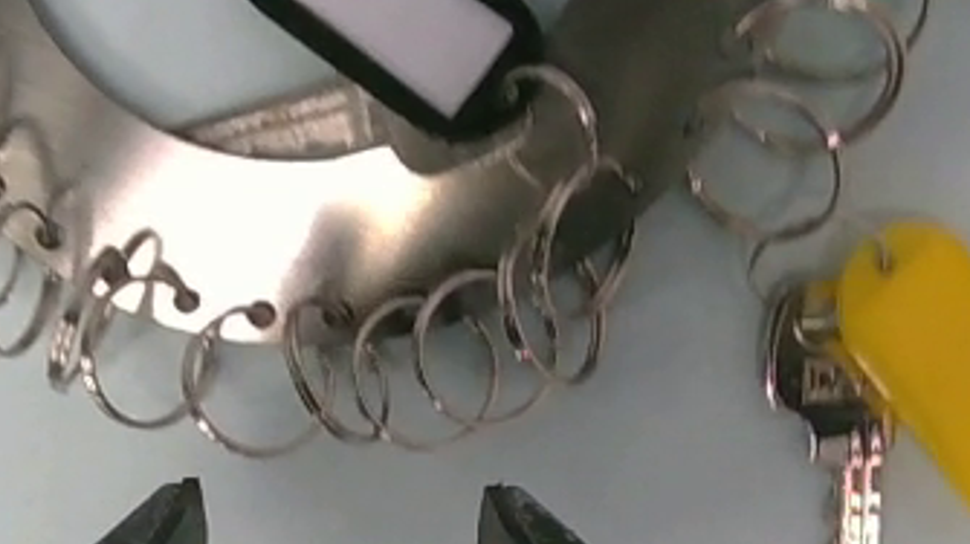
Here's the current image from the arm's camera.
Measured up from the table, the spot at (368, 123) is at 0.0cm.
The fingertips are 2.5cm off the table.
